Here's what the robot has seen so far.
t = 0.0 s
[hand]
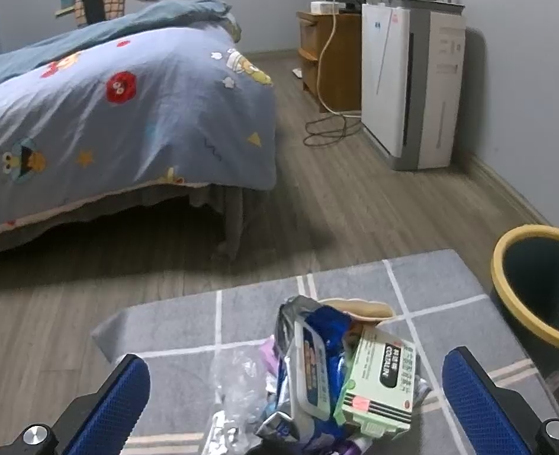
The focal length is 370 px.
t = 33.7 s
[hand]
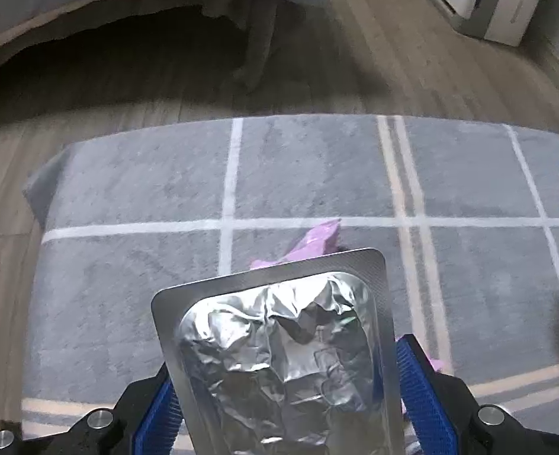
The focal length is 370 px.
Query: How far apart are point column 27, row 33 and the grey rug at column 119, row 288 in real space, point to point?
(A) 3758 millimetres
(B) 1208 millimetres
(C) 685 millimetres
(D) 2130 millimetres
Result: C
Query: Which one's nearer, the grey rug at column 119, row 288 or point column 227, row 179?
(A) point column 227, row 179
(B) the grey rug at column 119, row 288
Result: B
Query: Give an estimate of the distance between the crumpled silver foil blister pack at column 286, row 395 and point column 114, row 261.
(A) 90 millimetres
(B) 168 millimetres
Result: B
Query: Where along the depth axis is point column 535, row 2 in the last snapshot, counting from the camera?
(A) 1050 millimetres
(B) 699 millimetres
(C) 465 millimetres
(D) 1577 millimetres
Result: B
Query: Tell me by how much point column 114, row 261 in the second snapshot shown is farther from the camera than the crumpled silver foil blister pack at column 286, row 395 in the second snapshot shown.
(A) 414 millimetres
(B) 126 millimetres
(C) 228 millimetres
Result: B
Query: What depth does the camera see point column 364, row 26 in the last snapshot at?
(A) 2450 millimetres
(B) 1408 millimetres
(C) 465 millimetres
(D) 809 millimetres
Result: D
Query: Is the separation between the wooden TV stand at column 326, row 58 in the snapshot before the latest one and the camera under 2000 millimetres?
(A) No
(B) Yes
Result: B
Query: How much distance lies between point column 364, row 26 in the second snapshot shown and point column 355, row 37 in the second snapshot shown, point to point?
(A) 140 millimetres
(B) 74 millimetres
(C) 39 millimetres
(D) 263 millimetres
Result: B
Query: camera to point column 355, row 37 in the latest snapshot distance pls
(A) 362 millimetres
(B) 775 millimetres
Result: B
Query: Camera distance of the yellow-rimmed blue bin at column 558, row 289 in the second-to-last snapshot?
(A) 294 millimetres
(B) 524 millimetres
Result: B
